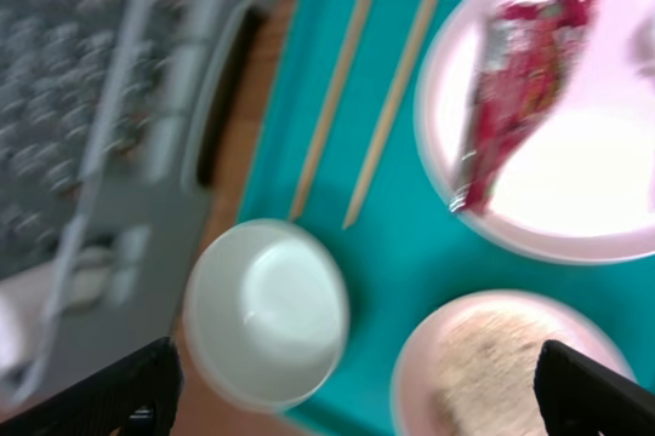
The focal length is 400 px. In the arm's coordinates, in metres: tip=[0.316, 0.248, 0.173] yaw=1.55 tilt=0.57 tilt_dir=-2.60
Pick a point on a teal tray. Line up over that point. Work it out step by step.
Teal tray: pixel (415, 260)
Spot straight below the gripper: (443, 280)
Error right in the image ≈ -0.019 m
Error up in the image ≈ 0.013 m
Image right, in the arm's axes = (cos(yaw), sin(yaw)) = (cos(1.55), sin(1.55)) = (0.021, 1.000)
Image up, in the arm's axes = (-sin(yaw), cos(yaw)) = (-1.000, 0.021)
Move = error right · image right + error up · image up = -0.019 · (0.021, 1.000) + 0.013 · (-1.000, 0.021) = (-0.013, -0.019) m
Goal = tip + move = (0.316, 0.248) + (-0.013, -0.019) = (0.303, 0.229) m
Length of the move = √((-0.013)² + (-0.019)²) = 0.023 m
Lined up before moving (within 0.02 m)? 0.023 ≥ 0.02, so no
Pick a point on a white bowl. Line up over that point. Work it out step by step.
White bowl: pixel (267, 309)
Spot straight below the gripper: (443, 280)
Error right in the image ≈ -0.133 m
Error up in the image ≈ -0.028 m
Image right, in the arm's axes = (cos(yaw), sin(yaw)) = (cos(1.55), sin(1.55)) = (0.021, 1.000)
Image up, in the arm's axes = (-sin(yaw), cos(yaw)) = (-1.000, 0.021)
Move = error right · image right + error up · image up = -0.133 · (0.021, 1.000) + (-0.028) · (-1.000, 0.021) = (0.025, -0.134) m
Goal = tip + move = (0.316, 0.248) + (0.025, -0.134) = (0.341, 0.114) m
Length of the move = √(0.025² + (-0.134)²) = 0.136 m
Lined up before moving (within 0.02 m)? 0.136 ≥ 0.02, so no
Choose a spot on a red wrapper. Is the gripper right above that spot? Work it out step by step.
Red wrapper: pixel (534, 35)
Spot straight below the gripper: (443, 280)
Error right in the image ≈ 0.056 m
Error up in the image ≈ 0.148 m
Image right, in the arm's axes = (cos(yaw), sin(yaw)) = (cos(1.55), sin(1.55)) = (0.021, 1.000)
Image up, in the arm's axes = (-sin(yaw), cos(yaw)) = (-1.000, 0.021)
Move = error right · image right + error up · image up = 0.056 · (0.021, 1.000) + 0.148 · (-1.000, 0.021) = (-0.147, 0.059) m
Goal = tip + move = (0.316, 0.248) + (-0.147, 0.059) = (0.169, 0.307) m
Length of the move = √((-0.147)² + 0.059²) = 0.158 m
Lined up (within 0.02 m)? 0.158 ≥ 0.02, so no
